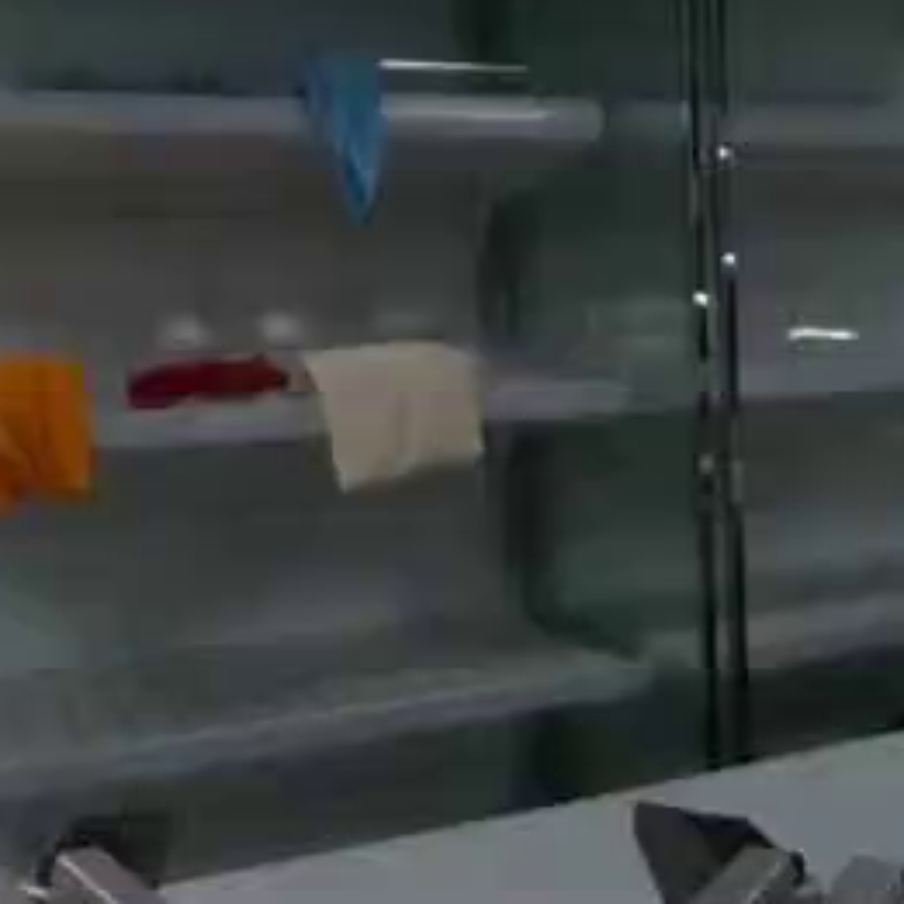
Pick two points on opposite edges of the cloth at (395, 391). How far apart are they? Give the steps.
Actual span ≈ 15.2 cm
Opposite edges: (386, 344), (412, 473)
Span in pixels = √((412 − 386)² + (473 − 344)²) = 132 px
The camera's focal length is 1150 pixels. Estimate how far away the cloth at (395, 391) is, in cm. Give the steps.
Distance = focal length × actual span / span in pixels = 1150 × 15.2 / 132 = 132.4 cm
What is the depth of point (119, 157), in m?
1.32
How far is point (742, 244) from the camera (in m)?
1.87
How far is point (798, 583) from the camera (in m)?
1.88
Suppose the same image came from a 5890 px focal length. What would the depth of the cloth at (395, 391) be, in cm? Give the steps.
Distance = focal length × actual span / span in pixels = 5890 × 15.2 / 132 = 678.2 cm
